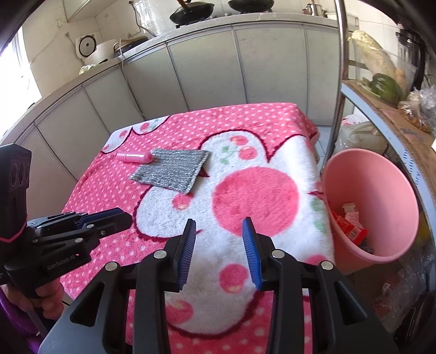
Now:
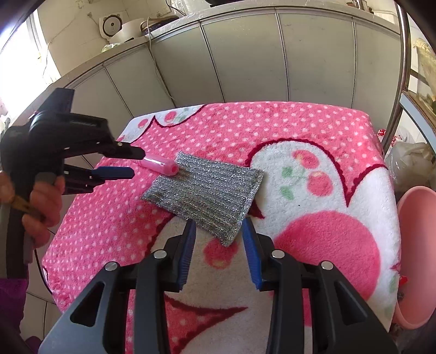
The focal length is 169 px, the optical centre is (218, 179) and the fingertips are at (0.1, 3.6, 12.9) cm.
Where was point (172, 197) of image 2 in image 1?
[150, 174]
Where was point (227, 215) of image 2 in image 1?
[185, 177]
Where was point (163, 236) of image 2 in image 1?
[145, 200]
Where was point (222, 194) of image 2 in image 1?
[182, 167]
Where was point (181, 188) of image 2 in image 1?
[156, 169]
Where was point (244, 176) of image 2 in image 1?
[195, 155]
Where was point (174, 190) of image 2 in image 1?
[151, 170]
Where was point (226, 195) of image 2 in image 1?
[184, 167]
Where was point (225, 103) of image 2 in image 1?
[185, 113]
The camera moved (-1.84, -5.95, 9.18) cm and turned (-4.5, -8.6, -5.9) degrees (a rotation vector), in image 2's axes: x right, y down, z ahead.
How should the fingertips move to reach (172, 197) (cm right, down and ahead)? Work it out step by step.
In image 1: (150, 174)
Lens distortion: small
Corrected for the turn = (150, 174) rotated by (4.5, 8.6, 5.9) degrees = (179, 156)
Disparity in y = 156 - 197 = -41 px
Pixels from centre = 156 - 179 = -23 px
Depth = (focal length * move down - pixels from centre * move ahead) / disparity = (169 * (-5.95) - (-23) * 9.18) / (-41) = (-1005.55 - (-211.14)) / (-41) = -794.41 / (-41) = 19.4 cm
Right of the camera ≈ -5.5 cm
Down from the camera ≈ 2.1 cm
From the fingertips = (right, down, depth) - fingertips = (-5.5, 2.1, 19.4) - (0.1, 3.6, 12.9) = (-5.6, -1.5, 6.5) cm
Between the fingers? no
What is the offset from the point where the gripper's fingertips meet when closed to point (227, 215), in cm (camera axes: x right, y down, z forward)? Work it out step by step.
In image 1: (185, 177)
Lens distortion: small
Corrected for the turn = (185, 177) rotated by (4.5, 8.6, 5.9) degrees = (212, 162)
Disparity in y = 162 - 215 = -53 px
Pixels from centre = 162 - 179 = -17 px
Depth = (focal length * move down - pixels from centre * move ahead) / disparity = (169 * (-5.95) - (-17) * 9.18) / (-53) = (-1005.55 - (-156.06)) / (-53) = -849.49 / (-53) = 16.0 cm
Right of the camera = (x - centre x) * depth / focal length = (227 - 218) * 16.0 / 169 = 0.9 cm
Down from the camera = (y - centre y) * depth / focal length = (215 - 179) * 16.0 / 169 = 3.4 cm
From the fingertips = (right, down, depth) - fingertips = (0.9, 3.4, 16.0) - (0.1, 3.6, 12.9) = (0.8, -0.2, 3.1) cm
Between the fingers? no
